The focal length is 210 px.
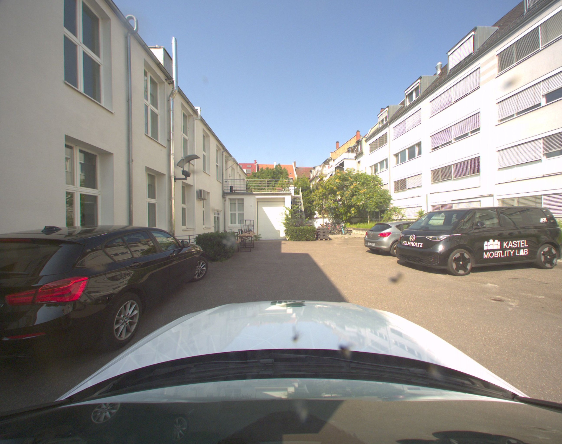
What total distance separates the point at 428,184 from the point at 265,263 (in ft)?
61.5

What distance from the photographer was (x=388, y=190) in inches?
865

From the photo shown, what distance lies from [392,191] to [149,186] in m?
23.8

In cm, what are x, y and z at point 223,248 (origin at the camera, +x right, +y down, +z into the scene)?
(-231, 102, 790)

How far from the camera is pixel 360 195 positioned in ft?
71.5

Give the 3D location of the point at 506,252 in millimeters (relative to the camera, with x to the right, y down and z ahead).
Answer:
(6362, 889, 6032)

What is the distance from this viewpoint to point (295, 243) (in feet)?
46.3

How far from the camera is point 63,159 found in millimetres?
4803

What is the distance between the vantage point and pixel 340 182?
2424 centimetres

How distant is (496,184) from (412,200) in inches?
298

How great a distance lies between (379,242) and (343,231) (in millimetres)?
11686

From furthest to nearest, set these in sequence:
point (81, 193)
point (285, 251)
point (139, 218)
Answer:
point (285, 251), point (139, 218), point (81, 193)

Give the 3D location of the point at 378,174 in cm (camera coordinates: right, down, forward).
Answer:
(1060, -518, 2397)

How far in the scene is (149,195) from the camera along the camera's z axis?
9.01 meters

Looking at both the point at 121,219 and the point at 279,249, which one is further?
the point at 279,249

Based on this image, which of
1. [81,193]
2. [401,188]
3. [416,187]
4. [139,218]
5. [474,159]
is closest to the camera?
[81,193]

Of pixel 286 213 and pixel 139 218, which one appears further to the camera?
pixel 286 213

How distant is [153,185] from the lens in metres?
9.10

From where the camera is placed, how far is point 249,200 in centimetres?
1789

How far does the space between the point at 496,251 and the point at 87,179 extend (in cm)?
1206

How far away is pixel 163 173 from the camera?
8899mm

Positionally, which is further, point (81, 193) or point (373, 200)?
point (373, 200)

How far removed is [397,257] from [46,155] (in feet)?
31.6
